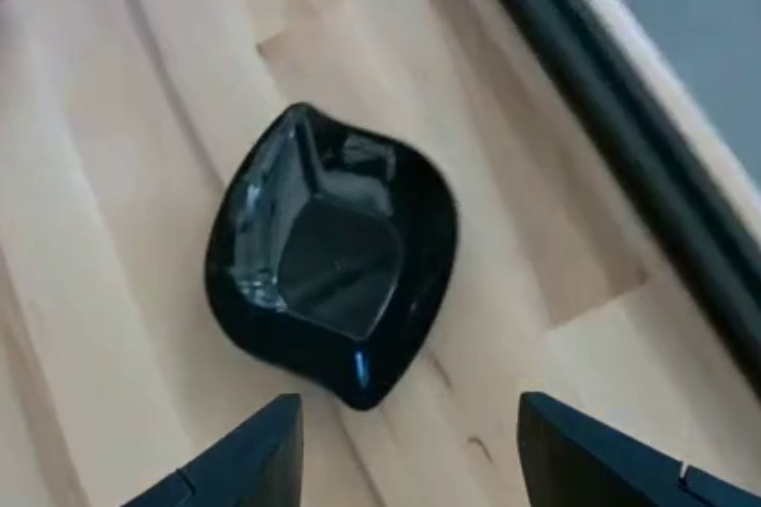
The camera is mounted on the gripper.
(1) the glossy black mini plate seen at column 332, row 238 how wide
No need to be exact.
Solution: about 84 millimeters
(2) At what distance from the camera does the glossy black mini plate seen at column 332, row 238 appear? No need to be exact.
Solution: about 224 millimeters
